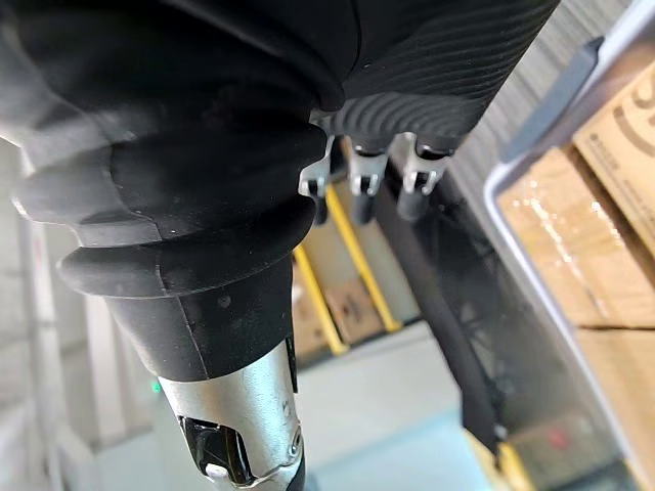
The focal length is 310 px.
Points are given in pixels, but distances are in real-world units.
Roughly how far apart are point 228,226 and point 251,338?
0.034 meters

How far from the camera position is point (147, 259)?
6.2 cm

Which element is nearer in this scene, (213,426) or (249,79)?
(249,79)

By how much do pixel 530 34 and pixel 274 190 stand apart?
0.079 metres

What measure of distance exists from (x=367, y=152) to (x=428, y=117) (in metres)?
0.056

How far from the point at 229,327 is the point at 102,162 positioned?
4.6 cm

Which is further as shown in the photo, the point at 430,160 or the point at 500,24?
the point at 430,160

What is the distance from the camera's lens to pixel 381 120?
10.4cm

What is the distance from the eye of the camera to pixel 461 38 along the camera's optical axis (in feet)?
0.243

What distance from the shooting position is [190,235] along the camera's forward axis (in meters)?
0.064

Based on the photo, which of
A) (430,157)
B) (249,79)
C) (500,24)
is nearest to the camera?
(249,79)

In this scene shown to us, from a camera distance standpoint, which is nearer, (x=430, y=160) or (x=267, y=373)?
(x=267, y=373)

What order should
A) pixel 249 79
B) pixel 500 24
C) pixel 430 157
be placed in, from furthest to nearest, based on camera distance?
pixel 430 157
pixel 500 24
pixel 249 79

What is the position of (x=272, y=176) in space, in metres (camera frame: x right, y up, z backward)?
(-0.010, 0.017, -0.064)

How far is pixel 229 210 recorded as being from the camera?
0.063 m

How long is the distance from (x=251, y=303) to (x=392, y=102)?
7.4cm

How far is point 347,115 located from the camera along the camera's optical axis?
103 mm

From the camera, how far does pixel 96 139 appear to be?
0.049 m

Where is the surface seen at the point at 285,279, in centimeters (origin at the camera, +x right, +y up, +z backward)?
(-1.0, -0.6, -8.6)

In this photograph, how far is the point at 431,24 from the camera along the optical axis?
0.068 meters

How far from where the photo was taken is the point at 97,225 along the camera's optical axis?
60mm

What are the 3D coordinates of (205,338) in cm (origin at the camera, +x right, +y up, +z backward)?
(-2.9, -2.0, -7.8)

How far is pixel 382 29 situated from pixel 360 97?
0.089 ft
